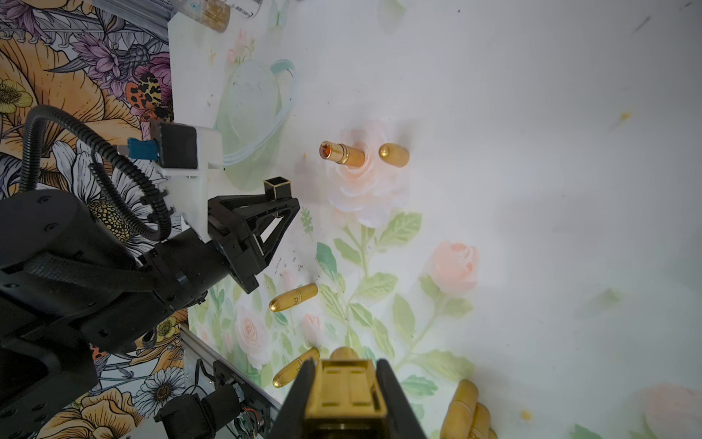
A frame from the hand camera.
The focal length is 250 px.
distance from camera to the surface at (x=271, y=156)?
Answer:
around 38.6cm
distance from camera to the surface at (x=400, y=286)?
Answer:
around 27.2cm
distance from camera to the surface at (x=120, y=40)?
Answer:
around 54.9cm
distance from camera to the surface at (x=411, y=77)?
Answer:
around 24.4cm
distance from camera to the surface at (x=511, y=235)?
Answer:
around 20.6cm
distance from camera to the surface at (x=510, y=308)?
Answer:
around 21.1cm
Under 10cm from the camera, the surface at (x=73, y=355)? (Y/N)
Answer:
N
